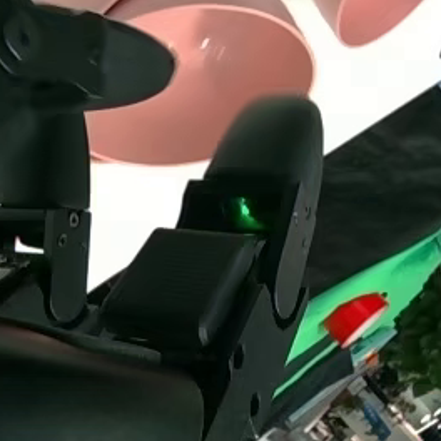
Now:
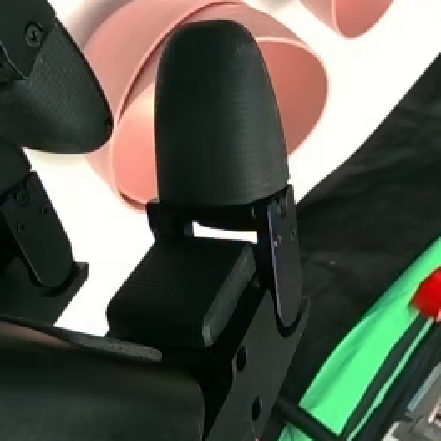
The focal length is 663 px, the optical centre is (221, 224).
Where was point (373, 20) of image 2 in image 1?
[374, 36]
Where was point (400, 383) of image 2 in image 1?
[289, 393]
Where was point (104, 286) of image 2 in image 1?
hidden
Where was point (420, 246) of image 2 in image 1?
[348, 271]
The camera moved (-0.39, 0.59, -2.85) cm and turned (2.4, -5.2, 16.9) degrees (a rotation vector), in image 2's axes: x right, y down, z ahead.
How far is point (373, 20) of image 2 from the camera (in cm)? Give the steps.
Match in image 1: (374, 36)
Lens distortion: small
With the camera's turn undone = (374, 36) rotated by (-2.4, 5.2, -16.9) degrees = (377, 16)
Shift in x = 377 - 373 = 4 px, too small to triangulate
Depth by eye ≈ 45.3 cm
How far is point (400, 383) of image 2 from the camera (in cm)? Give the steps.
Match in image 1: (289, 393)
Lens distortion: small
With the camera's turn undone = (289, 393) rotated by (-2.4, 5.2, -16.9) degrees = (403, 389)
Shift in y = 389 - 383 = 6 px, too small to triangulate
Depth by eye ≈ 133.1 cm
